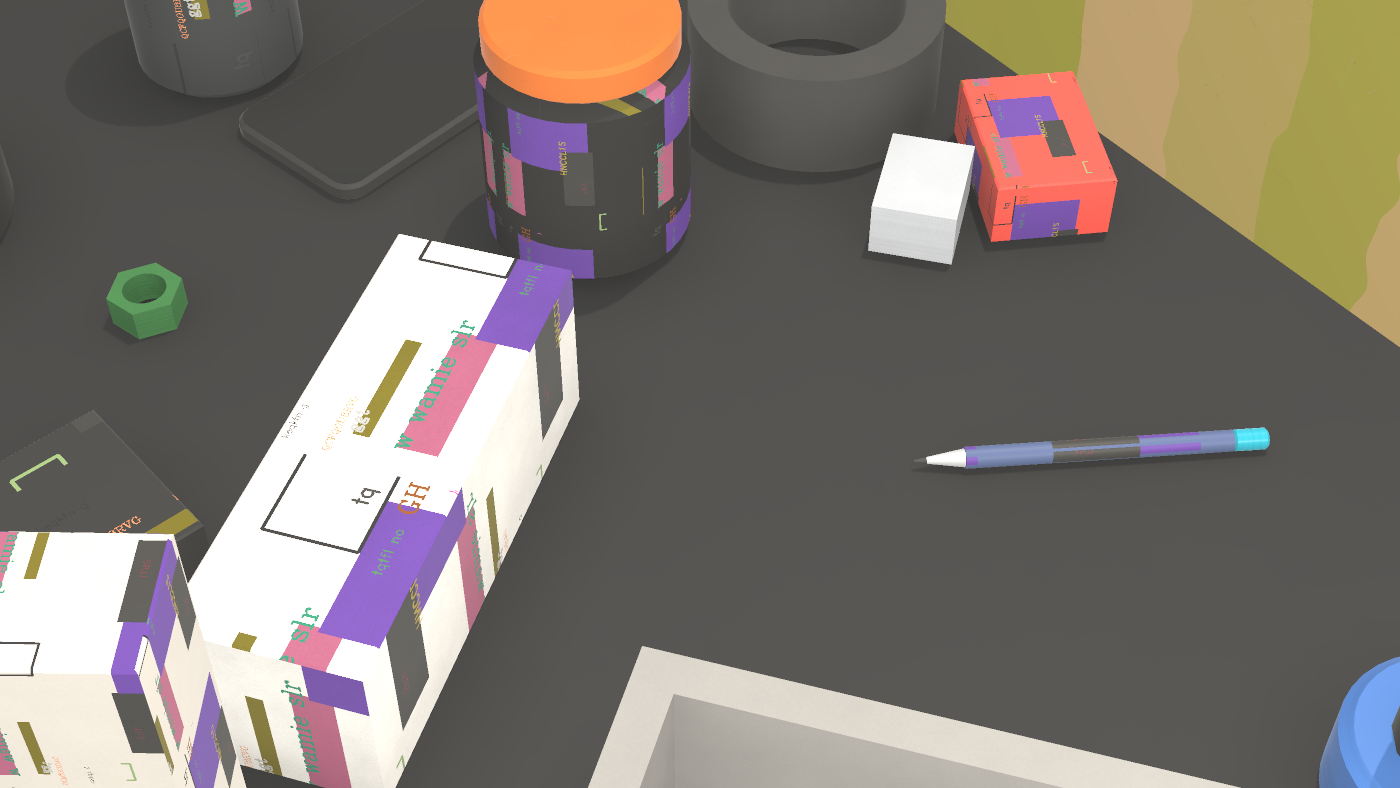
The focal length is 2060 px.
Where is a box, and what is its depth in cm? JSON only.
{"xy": [386, 512], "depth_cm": 65.2}
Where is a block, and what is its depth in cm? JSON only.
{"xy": [921, 198], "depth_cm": 82.2}
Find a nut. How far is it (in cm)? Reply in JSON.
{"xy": [143, 289], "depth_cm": 81.2}
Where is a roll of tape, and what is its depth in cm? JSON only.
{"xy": [814, 92], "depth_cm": 83.9}
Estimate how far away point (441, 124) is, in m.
0.879
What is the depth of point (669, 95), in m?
0.772
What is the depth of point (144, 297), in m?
0.815
